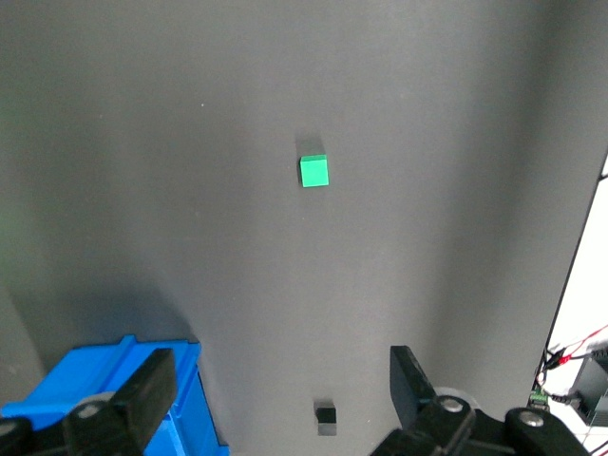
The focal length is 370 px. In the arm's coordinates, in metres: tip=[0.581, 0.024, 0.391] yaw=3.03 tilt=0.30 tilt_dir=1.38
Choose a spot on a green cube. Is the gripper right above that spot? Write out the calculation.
Green cube: pixel (313, 165)
Where the gripper would land: (304, 177)
Gap right in the image ≈ 0.012 m
Gap up in the image ≈ 0.015 m
Image right, in the arm's axes = (cos(yaw), sin(yaw)) = (cos(3.03), sin(3.03)) = (-0.994, 0.111)
Image up, in the arm's axes = (-sin(yaw), cos(yaw)) = (-0.111, -0.994)
Move = gap right · image right + gap up · image up = 0.012 · (-0.994, 0.111) + 0.015 · (-0.111, -0.994) = (-0.014, -0.014) m
New position = tip + move = (0.581, 0.024) + (-0.014, -0.014) = (0.567, 0.010) m
Distance to move = √((-0.014)² + (-0.014)²) = 0.01980 m
Lined up (within 0.02 m)? 0.01980 < 0.02, so yes
